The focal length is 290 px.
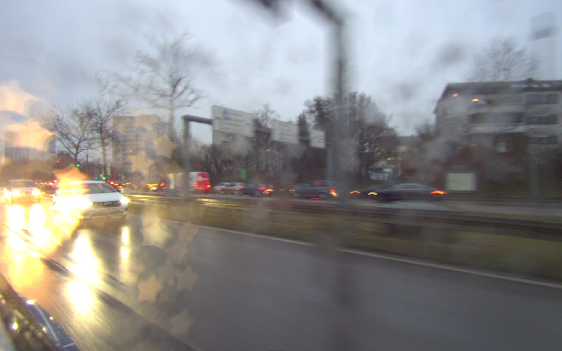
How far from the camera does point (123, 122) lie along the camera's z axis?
27909mm

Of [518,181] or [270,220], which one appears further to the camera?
[518,181]

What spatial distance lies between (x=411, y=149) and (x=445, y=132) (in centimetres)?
774

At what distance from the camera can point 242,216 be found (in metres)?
11.4

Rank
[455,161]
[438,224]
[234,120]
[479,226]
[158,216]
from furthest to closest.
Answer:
[455,161] > [234,120] > [158,216] > [438,224] > [479,226]

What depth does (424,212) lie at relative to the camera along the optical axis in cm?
604

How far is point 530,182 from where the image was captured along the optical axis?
27.0 m

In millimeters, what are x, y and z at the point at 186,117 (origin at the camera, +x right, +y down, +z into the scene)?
(-6621, -4058, 21376)

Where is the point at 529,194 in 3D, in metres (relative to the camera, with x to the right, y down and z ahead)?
(22.39, 1.67, 25.81)

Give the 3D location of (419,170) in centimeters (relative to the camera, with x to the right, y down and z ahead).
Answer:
(1998, -55, 4090)

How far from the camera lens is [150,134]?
21.2 metres

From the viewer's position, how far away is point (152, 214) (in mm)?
12261

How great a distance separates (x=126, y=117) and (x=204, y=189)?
1179cm

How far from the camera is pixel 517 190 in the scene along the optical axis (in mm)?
26891

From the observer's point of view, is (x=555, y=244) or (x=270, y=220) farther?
(x=270, y=220)

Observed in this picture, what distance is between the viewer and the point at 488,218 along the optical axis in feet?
17.4

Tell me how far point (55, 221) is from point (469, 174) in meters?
32.4

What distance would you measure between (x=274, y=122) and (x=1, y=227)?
2143cm

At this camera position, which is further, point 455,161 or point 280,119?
point 455,161

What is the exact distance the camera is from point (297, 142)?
30492 millimetres

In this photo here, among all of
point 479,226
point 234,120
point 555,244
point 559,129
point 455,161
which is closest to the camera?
point 479,226

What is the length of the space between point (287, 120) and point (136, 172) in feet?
49.1

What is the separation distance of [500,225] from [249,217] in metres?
7.76
